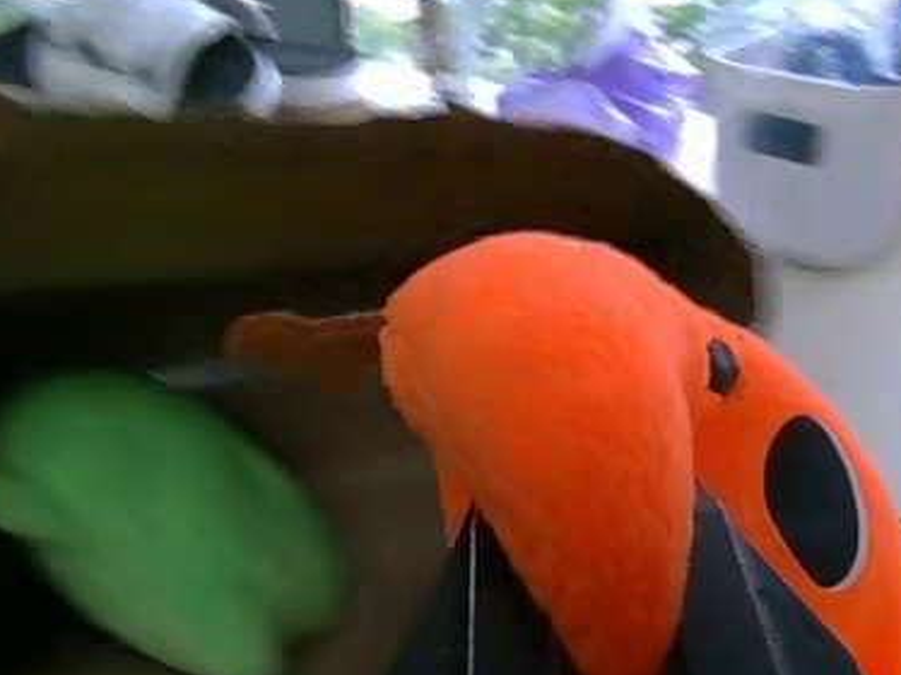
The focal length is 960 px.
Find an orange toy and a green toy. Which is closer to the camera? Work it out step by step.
Orange toy: at (569, 389), depth ≈ 7.1 cm
Green toy: at (179, 538), depth ≈ 21.9 cm
Comparison: 7.1 < 21.9
Closer to the camera: orange toy
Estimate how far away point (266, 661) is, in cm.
22.7
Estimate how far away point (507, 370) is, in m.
0.07
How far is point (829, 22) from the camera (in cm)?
44.1
